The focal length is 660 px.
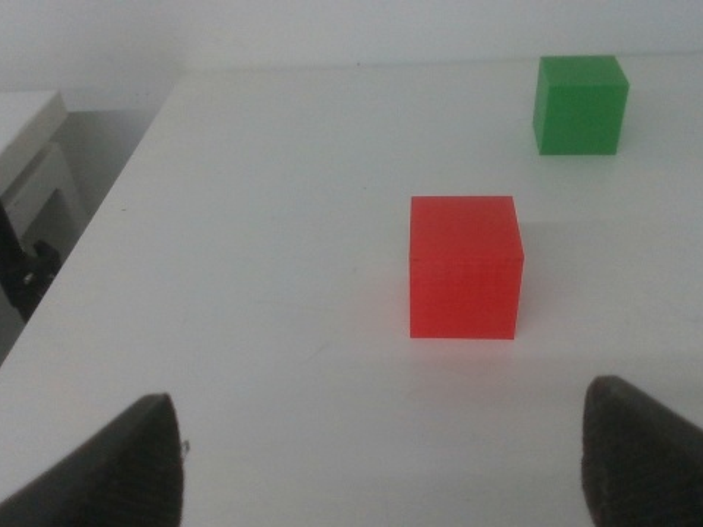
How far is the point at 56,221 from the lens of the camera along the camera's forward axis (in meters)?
0.616

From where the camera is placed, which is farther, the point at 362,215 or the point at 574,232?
the point at 362,215

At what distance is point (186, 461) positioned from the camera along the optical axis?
26.9 centimetres

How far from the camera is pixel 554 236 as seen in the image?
0.374m

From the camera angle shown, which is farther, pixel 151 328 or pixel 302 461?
pixel 151 328

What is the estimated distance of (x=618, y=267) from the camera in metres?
0.348

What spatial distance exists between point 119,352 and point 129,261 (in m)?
0.077

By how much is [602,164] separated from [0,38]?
53.1 cm

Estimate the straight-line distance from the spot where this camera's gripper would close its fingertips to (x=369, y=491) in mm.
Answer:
145

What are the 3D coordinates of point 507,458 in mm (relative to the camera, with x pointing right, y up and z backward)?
(61, -77, -258)

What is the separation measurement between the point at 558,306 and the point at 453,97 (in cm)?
26.7

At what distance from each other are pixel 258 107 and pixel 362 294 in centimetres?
26.6

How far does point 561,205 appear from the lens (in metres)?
0.401

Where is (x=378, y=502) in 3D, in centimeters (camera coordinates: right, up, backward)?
(1.0, -8.9, -24.7)

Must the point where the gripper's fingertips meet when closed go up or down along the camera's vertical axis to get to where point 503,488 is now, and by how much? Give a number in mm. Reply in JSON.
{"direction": "down", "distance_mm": 56}

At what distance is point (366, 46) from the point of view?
23.47 inches

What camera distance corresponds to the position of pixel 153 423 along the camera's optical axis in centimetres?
10.3

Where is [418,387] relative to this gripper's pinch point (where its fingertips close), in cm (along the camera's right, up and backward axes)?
(2.2, -2.5, -17.3)

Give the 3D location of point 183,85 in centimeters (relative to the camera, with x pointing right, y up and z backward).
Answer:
(-15.0, 16.0, -60.4)

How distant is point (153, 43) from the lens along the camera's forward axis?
1.992ft

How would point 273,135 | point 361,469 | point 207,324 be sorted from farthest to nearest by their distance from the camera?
point 273,135, point 207,324, point 361,469

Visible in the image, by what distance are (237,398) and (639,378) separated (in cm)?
17.6

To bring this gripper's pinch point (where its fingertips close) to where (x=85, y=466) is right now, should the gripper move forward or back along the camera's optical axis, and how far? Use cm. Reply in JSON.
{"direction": "back", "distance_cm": 2.9}

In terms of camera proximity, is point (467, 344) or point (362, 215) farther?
point (362, 215)

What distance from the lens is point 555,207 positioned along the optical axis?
0.400 meters

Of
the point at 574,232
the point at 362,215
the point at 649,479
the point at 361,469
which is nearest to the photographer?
the point at 649,479

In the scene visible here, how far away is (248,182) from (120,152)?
28.0 centimetres
